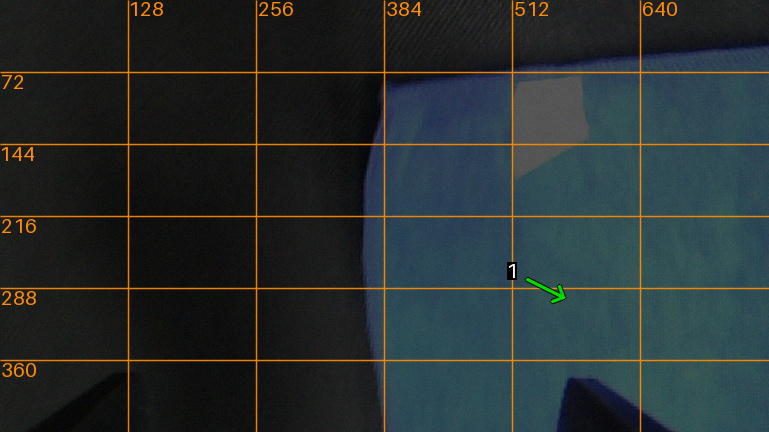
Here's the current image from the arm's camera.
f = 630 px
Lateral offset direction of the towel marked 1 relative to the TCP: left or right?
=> right
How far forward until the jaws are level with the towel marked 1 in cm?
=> 11.4
